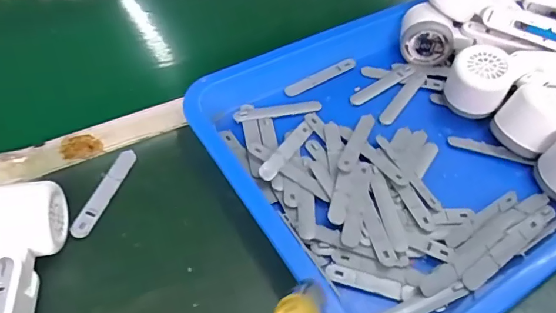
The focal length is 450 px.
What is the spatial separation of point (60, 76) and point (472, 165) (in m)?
0.583

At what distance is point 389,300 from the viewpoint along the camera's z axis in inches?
13.79

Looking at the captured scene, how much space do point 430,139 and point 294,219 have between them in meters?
0.175

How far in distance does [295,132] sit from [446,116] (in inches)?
6.60

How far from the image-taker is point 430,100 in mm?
499

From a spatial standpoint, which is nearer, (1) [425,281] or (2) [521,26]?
(1) [425,281]

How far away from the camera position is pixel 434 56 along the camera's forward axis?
52.7 cm

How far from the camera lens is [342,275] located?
36.1 cm

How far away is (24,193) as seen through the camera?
0.339 metres

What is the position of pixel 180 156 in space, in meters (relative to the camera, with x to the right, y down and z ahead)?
(-0.094, 0.000, 0.434)

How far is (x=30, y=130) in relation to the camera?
624 millimetres

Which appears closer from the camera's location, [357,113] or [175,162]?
[175,162]

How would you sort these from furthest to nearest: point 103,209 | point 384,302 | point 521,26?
point 521,26
point 103,209
point 384,302

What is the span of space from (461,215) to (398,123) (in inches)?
4.77

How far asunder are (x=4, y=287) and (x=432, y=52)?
477 mm

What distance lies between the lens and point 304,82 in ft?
1.659

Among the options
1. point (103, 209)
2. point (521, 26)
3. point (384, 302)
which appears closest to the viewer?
point (384, 302)

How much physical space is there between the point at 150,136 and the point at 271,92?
13.8 centimetres

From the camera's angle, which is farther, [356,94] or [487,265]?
[356,94]

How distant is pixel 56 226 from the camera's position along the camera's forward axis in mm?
353

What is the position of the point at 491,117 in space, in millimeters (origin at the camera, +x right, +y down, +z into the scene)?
(217, -39, 457)

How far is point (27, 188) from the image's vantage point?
34.3cm

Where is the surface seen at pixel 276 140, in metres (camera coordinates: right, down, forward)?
(-0.001, -0.016, 0.449)
